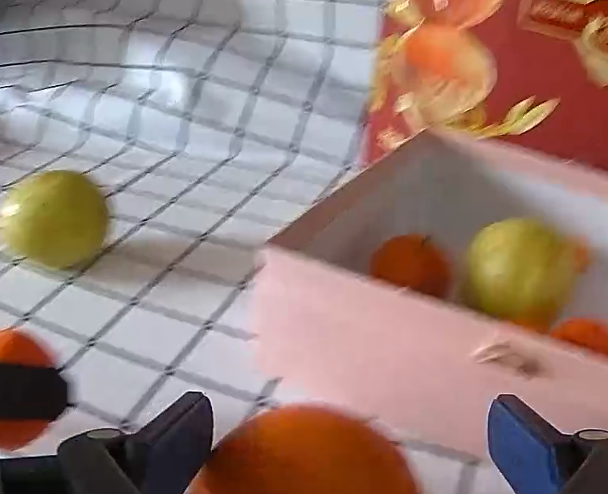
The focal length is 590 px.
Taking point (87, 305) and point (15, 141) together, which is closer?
point (87, 305)

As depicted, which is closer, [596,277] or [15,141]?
[596,277]

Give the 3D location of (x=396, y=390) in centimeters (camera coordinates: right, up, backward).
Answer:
(3.7, -5.9, -23.8)

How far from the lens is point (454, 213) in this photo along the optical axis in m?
0.398

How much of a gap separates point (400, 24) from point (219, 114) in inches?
6.80

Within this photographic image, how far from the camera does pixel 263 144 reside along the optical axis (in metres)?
0.504

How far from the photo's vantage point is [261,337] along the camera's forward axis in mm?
264

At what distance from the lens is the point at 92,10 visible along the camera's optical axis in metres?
0.558

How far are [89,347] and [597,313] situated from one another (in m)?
0.288

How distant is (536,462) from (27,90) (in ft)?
1.989

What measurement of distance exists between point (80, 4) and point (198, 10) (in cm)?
14.2

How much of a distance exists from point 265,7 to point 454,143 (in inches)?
9.76

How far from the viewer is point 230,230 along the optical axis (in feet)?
1.311

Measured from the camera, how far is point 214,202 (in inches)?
17.10

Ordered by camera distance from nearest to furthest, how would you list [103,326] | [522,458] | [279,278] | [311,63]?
[522,458] < [279,278] < [103,326] < [311,63]

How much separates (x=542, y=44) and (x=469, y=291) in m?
0.170

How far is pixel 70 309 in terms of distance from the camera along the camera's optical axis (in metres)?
0.314

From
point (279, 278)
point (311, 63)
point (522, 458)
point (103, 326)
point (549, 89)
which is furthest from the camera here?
point (311, 63)

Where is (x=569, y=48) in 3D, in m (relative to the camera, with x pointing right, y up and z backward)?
(0.163, 0.125, -0.333)

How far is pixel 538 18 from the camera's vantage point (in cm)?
33.8

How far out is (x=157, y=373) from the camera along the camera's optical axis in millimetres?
276

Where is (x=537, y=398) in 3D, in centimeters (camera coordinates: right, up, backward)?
(8.6, -5.6, -20.5)

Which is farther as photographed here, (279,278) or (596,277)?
(596,277)
